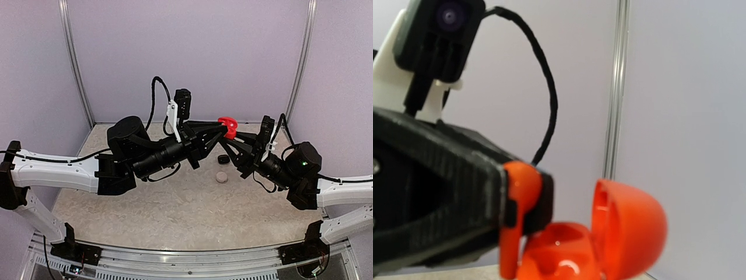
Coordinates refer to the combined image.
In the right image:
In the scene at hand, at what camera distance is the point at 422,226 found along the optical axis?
0.081 meters

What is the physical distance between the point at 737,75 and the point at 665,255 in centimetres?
50.4

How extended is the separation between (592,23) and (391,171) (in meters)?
0.903

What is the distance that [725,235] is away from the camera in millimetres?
618

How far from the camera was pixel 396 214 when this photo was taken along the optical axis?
102 millimetres

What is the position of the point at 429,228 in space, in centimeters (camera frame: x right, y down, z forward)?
(-3.6, 2.5, 7.9)

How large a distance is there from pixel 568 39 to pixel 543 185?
84.2 centimetres

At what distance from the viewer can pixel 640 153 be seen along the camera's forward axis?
0.880m

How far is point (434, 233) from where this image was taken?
0.256ft

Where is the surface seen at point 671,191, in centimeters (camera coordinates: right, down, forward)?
(31.1, 13.7, 76.7)

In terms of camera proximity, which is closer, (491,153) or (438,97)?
(491,153)

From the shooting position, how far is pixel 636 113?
899mm

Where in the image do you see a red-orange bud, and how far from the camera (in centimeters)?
(522, 187), 7.7 centimeters

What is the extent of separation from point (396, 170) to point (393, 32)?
77 mm

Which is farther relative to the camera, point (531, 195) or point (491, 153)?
point (491, 153)

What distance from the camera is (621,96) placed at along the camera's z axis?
3.138 ft

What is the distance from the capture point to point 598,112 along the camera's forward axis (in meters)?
0.952
